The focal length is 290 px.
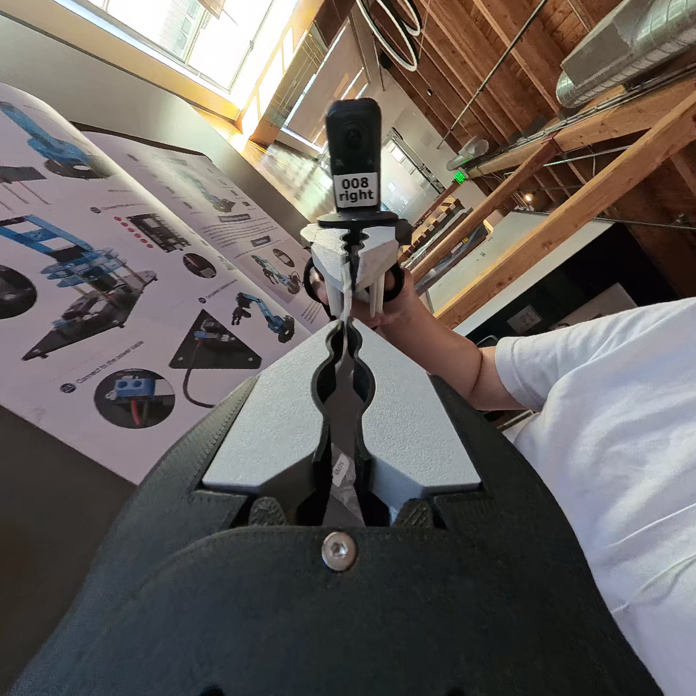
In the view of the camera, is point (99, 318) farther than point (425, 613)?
Yes

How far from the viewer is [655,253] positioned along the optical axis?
4.064 m

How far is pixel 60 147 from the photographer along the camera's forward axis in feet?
0.664

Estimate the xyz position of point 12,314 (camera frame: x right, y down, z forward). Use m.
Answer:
(-0.158, -0.016, 0.138)

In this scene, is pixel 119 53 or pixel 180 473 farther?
pixel 119 53

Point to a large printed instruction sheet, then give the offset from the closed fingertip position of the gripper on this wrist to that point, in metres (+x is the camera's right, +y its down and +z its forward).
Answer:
(113,282), offset (-0.143, -0.026, 0.026)

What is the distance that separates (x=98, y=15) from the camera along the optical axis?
113.81 inches

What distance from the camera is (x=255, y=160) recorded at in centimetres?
479.0

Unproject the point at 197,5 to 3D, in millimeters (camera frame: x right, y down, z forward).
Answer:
(-1845, -4208, 3585)

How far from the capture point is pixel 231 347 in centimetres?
21.1

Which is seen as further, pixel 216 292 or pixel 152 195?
pixel 152 195

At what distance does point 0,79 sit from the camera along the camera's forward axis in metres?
0.236

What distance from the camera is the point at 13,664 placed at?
0.085m

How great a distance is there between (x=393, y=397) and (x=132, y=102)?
1.779 feet

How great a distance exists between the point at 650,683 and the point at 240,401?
0.092 m

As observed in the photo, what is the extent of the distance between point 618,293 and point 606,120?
8.982 feet

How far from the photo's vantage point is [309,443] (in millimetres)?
74

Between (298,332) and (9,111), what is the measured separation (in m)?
0.239
